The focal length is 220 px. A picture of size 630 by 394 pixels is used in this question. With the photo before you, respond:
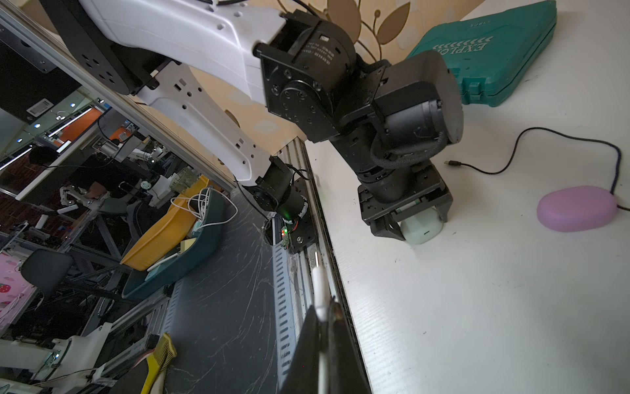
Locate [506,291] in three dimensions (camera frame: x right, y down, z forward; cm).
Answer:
(20.7, 10.2, 24.4)

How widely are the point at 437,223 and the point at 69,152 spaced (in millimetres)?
975

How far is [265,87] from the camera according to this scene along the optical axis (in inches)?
7.87

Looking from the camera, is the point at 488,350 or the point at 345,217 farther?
the point at 345,217

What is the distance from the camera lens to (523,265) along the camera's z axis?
9.78 inches

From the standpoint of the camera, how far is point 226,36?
18.5 centimetres

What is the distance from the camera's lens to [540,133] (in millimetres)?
315

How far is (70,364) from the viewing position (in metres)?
0.61

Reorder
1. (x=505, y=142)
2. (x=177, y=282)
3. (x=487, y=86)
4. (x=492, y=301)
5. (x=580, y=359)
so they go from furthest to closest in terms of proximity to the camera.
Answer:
(x=177, y=282) → (x=487, y=86) → (x=505, y=142) → (x=492, y=301) → (x=580, y=359)

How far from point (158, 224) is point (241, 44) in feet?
2.69

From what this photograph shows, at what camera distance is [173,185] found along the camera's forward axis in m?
0.82

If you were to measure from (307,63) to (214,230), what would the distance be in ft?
1.89

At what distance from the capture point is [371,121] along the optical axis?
19.7 cm

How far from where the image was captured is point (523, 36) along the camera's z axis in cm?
36.0

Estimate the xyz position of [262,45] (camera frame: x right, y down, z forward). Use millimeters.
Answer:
(-48, -114, 182)

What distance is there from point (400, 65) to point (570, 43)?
1.381ft

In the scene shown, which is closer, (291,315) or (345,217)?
(291,315)
